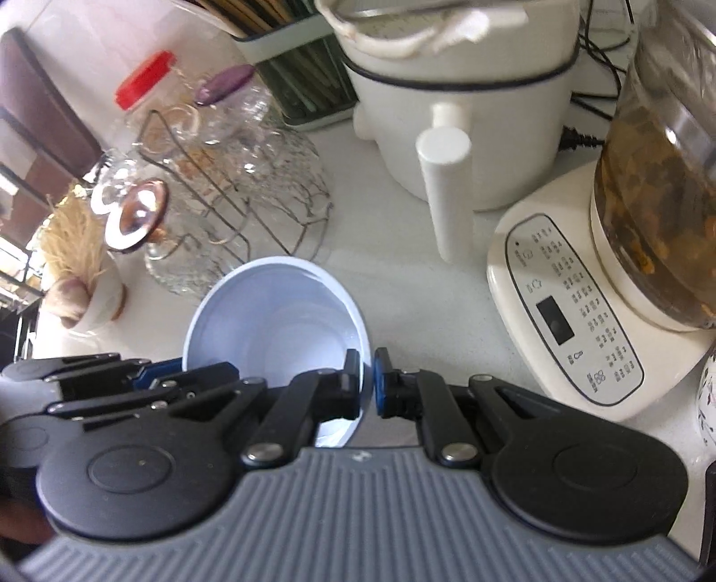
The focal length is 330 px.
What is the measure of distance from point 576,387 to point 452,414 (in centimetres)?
14.3

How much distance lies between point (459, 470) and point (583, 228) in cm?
21.2

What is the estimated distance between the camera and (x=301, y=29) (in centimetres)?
24.0

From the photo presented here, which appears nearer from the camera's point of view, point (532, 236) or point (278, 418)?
point (278, 418)

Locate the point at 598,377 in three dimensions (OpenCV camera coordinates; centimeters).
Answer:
(14.3, 6.2, 15.8)

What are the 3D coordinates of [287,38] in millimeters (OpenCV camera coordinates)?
(-70, -219, 245)

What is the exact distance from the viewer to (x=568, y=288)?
0.607 ft

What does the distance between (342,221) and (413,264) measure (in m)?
0.079

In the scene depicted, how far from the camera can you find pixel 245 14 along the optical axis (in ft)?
0.745

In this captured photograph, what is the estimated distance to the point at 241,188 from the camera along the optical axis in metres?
0.235

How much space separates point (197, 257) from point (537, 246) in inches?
9.49

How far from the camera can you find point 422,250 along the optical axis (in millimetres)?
265

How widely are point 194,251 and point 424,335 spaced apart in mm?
180

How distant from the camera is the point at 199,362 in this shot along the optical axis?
0.165 meters

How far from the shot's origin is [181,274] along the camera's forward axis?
227 mm

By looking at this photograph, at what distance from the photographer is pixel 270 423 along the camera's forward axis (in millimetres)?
65

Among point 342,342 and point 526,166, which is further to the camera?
point 526,166

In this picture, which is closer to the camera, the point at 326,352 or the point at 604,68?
the point at 326,352

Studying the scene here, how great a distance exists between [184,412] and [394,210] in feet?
0.815

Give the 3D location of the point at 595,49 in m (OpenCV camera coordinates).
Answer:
(0.334, -0.325, 0.303)

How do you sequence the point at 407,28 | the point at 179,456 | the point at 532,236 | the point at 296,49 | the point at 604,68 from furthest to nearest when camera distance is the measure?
the point at 604,68 → the point at 296,49 → the point at 532,236 → the point at 407,28 → the point at 179,456

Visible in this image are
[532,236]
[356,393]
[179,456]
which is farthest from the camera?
[532,236]

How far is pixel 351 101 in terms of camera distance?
33.1cm
